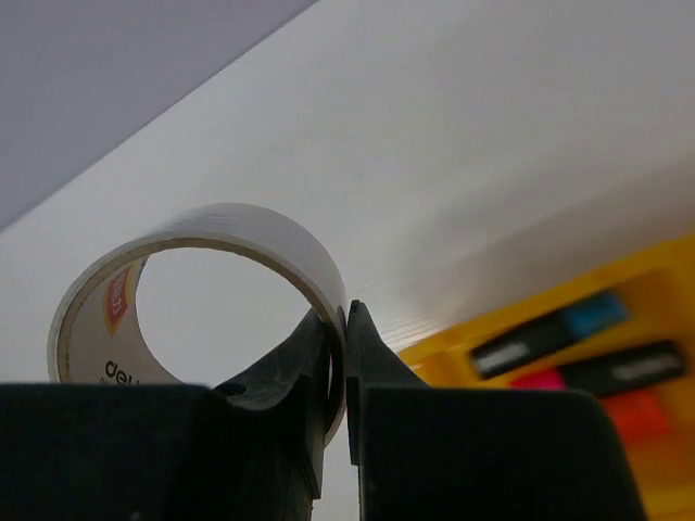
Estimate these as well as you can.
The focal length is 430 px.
- What depth does the camera see pixel <601, 198> at? Roughly is fine.
- 29cm
- need distance pixel <671, 118> to pixel <232, 228>
Roughly is fine.
- 29cm
- How far back from the lens is pixel <503, 293>? Roughly is fine.
- 31cm
- Pixel <468, 204> and pixel <232, 228>: which one is nearer to the camera?
- pixel <232, 228>
- At what distance from the camera does pixel <464, 129> appear? Roughly is fine.
- 32cm
- Give the depth of pixel <644, 52> relative to the camera. Roughly is fine.
- 28cm
- depth from camera for pixel <671, 118>
Roughly is fine.
- 27cm
